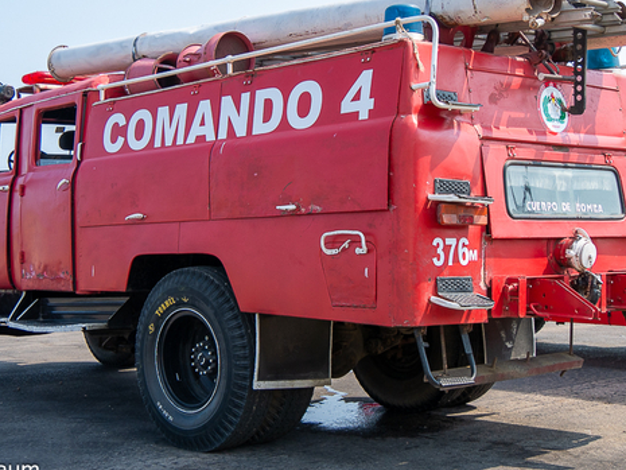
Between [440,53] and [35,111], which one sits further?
[35,111]

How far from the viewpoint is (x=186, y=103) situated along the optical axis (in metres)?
5.80

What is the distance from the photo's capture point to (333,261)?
4.72m

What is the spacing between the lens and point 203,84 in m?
5.70

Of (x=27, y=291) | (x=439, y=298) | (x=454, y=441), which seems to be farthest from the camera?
(x=27, y=291)

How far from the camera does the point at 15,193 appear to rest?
7.26 metres

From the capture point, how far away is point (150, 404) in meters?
5.78

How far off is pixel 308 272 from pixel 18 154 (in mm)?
3840

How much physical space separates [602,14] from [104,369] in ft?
20.9

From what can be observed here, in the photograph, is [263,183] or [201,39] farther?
[201,39]

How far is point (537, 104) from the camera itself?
531 cm

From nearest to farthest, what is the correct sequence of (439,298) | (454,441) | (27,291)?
(439,298) → (454,441) → (27,291)

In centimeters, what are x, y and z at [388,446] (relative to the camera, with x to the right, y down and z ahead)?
(51, 143, 557)

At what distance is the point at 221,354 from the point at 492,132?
2207 mm

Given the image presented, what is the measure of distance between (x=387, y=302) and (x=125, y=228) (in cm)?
245

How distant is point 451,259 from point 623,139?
1985 millimetres

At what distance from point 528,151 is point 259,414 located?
238cm

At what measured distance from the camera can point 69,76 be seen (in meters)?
7.83

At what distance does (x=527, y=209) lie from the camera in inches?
198

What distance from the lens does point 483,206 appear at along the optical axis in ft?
15.6

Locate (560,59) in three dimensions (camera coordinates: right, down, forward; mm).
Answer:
(1742, -1233, 5770)

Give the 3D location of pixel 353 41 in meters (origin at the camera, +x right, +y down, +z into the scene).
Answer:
(0.28, -1.33, 5.59)

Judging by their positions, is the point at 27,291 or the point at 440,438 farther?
the point at 27,291
